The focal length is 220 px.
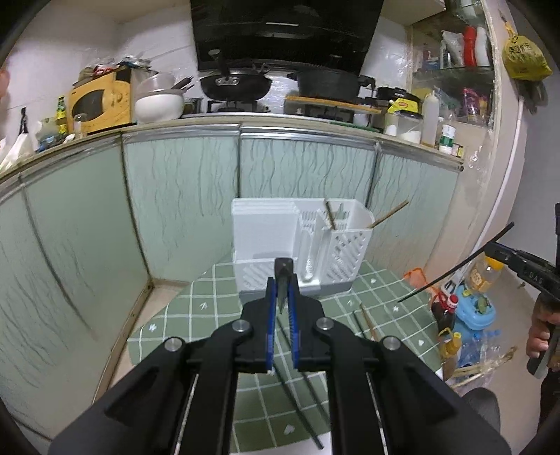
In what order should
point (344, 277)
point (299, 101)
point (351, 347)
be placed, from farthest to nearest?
point (299, 101), point (344, 277), point (351, 347)

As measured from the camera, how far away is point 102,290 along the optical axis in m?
0.528

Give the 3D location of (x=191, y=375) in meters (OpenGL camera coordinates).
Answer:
(-0.033, -0.054, -0.063)

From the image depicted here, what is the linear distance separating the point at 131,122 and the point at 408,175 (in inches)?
45.57

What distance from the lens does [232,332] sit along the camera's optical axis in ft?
0.246

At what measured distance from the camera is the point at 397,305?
0.409m

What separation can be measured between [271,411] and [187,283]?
80.1 centimetres

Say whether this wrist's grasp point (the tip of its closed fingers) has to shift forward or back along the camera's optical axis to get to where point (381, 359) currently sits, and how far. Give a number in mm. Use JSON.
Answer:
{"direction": "back", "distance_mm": 71}

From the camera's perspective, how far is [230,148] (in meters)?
0.626

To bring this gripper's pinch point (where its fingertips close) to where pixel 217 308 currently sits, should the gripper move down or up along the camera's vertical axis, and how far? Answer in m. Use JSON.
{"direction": "down", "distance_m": 0.109}

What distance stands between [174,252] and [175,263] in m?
0.057

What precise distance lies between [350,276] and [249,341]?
0.373 metres

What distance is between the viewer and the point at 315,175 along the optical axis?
0.676 metres

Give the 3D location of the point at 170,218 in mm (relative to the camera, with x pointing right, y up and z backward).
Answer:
(-413, 50, -739)

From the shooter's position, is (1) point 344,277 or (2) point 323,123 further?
(2) point 323,123

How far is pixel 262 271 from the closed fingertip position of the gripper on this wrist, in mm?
231

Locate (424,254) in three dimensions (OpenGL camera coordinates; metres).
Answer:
(0.684, -0.105, -0.846)

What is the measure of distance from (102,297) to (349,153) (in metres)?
0.969

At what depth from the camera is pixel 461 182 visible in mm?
649

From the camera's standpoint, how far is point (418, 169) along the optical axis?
64.7 cm

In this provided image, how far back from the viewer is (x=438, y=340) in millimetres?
315

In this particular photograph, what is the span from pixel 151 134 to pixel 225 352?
758 mm

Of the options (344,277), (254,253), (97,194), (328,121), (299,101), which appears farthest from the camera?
(299,101)

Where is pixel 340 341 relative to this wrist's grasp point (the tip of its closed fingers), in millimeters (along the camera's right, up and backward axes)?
(22, -4, 63)

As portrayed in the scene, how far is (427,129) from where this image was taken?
646mm

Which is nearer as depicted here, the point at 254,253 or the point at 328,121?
the point at 254,253

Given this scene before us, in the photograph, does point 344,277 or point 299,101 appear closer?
point 344,277
